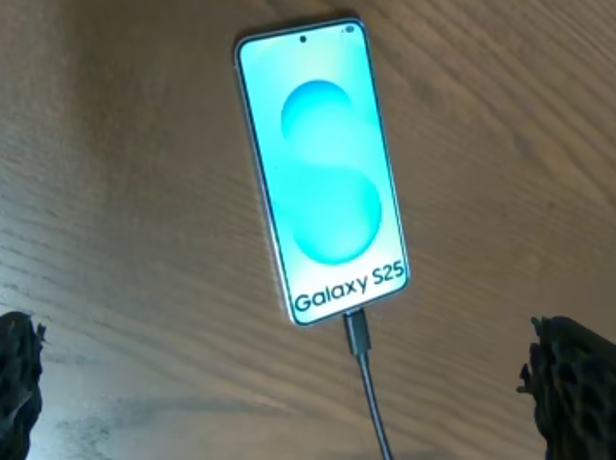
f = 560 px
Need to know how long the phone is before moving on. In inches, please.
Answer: 6 inches
